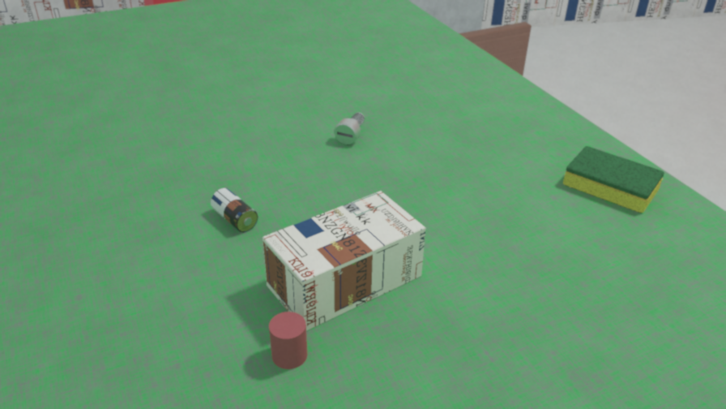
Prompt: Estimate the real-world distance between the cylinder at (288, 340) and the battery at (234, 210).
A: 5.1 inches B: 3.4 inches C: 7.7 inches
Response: C

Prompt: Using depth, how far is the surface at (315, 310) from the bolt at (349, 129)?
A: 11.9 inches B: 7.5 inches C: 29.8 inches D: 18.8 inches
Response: A

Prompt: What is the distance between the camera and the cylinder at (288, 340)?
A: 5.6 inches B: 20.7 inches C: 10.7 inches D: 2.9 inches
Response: B

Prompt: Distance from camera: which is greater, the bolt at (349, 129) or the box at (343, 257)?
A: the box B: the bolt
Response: B

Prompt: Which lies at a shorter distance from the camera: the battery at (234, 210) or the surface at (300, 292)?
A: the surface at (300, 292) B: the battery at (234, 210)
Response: A

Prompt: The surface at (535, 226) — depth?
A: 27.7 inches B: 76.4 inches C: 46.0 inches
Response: A

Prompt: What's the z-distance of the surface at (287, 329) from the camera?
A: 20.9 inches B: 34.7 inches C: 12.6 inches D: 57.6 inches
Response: A

